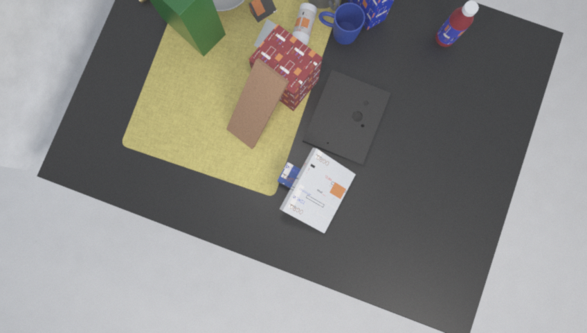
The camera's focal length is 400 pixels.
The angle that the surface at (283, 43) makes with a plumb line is 90°.
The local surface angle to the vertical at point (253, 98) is 41°.
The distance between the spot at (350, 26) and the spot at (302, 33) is 13.1 centimetres.
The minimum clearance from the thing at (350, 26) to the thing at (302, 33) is 1.4 centimetres.
